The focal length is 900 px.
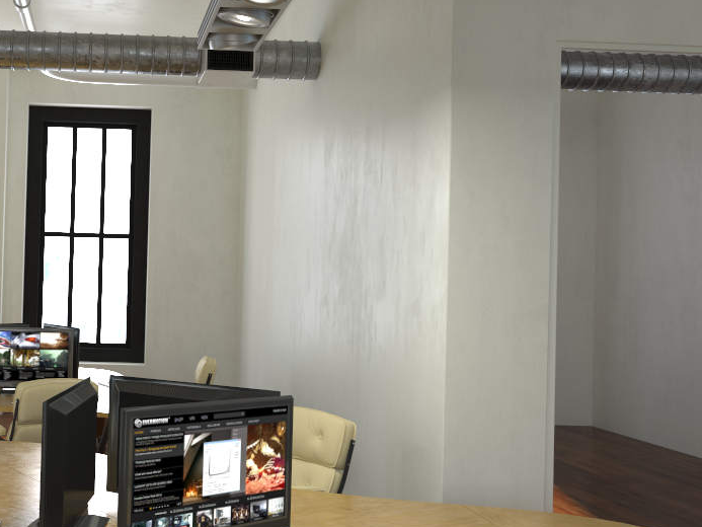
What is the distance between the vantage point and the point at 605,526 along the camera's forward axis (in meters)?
4.11

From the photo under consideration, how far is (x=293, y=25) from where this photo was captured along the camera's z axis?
8770 mm

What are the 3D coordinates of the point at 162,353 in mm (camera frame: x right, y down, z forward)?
(-2362, 1147, 11285)

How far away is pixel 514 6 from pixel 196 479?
10.4 ft

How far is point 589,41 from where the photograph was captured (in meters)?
5.16

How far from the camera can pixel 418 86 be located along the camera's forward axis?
541 cm

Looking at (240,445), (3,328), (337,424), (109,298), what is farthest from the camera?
(109,298)

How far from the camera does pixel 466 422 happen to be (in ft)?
16.2

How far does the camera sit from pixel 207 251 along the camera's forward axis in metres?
11.5

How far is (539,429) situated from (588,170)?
8.34 m

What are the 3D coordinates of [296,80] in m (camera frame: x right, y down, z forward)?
(-0.51, -1.71, 8.56)

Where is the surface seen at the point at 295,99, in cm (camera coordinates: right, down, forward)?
(-52, -154, 858)

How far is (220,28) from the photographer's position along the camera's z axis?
4.15m

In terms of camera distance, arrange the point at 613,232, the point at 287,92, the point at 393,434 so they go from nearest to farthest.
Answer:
the point at 393,434 → the point at 287,92 → the point at 613,232

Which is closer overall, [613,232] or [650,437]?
[650,437]

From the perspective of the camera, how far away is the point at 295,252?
8.37 metres

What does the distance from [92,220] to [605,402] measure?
35.2 ft

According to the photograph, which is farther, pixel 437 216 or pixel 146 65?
pixel 146 65

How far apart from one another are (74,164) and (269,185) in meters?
3.21

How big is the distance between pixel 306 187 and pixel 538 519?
442cm

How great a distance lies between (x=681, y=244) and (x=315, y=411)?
726 cm

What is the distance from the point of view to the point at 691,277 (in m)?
11.0

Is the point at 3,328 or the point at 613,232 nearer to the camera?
the point at 3,328
